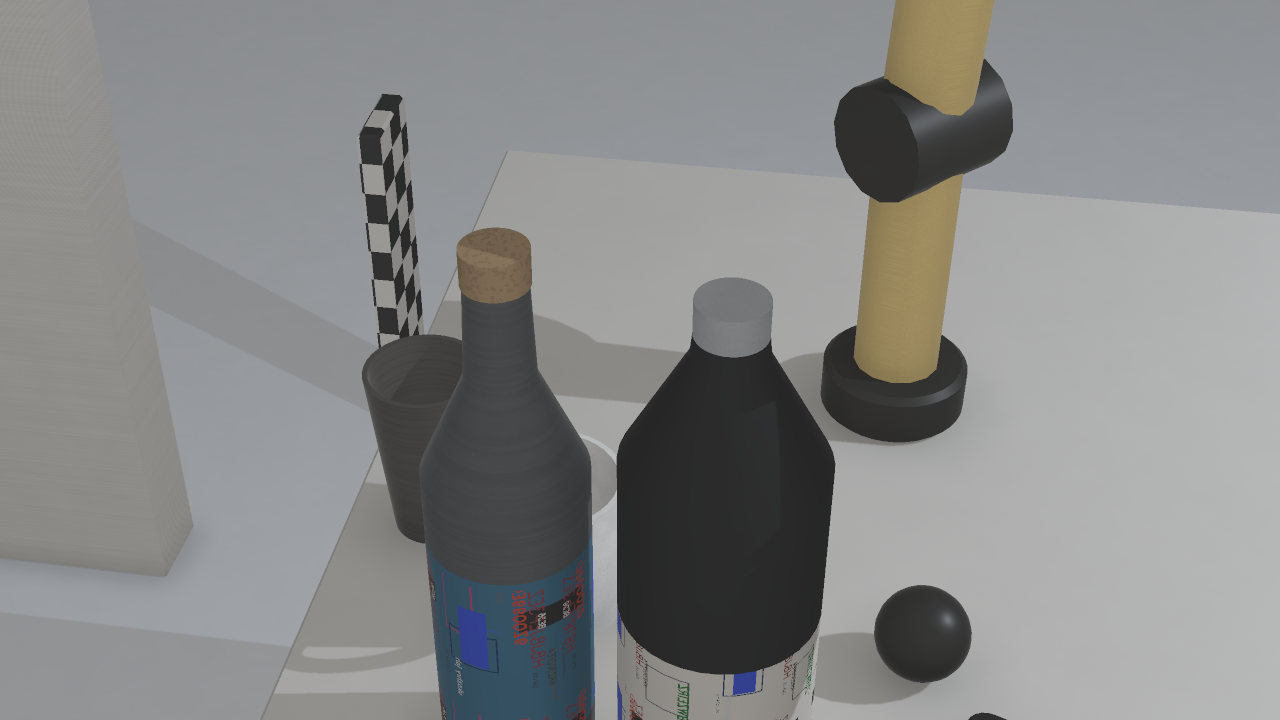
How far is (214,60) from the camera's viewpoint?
3.35 meters

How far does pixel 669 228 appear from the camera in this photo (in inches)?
49.78

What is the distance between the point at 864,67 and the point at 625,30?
0.49m

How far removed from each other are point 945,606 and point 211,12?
116.24 inches

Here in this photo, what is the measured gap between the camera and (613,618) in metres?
0.94

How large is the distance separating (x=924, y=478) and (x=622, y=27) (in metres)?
2.55

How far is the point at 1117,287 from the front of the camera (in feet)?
3.96

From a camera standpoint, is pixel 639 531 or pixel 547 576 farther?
pixel 547 576

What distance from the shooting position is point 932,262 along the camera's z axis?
1008mm

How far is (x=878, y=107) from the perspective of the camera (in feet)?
3.11

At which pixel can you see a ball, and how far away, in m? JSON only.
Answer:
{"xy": [922, 633], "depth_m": 0.876}

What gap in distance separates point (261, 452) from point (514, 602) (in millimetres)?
1703

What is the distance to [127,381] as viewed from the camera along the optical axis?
6.598 feet

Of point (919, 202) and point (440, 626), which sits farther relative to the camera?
point (919, 202)

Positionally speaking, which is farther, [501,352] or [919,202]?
[919,202]

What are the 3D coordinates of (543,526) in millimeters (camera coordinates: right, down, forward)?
(-41, 71, 736)

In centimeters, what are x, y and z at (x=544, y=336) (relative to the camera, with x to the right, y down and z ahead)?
(-6.4, -1.6, 115.5)

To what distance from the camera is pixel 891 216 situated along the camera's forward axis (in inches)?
39.06
